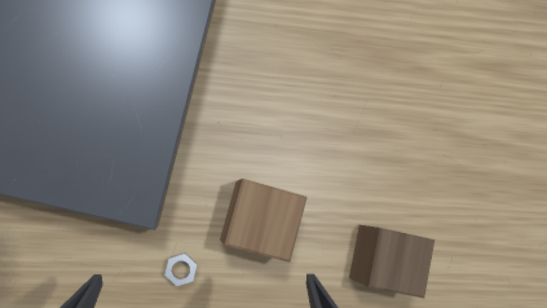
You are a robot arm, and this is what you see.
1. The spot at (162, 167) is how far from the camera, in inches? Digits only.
9.2
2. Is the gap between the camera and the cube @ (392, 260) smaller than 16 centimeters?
no
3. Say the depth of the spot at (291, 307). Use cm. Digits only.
26.9
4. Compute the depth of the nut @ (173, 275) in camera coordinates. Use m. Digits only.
0.250
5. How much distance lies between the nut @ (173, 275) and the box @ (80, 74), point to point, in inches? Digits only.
4.7
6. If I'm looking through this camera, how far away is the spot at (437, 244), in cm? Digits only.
29.1
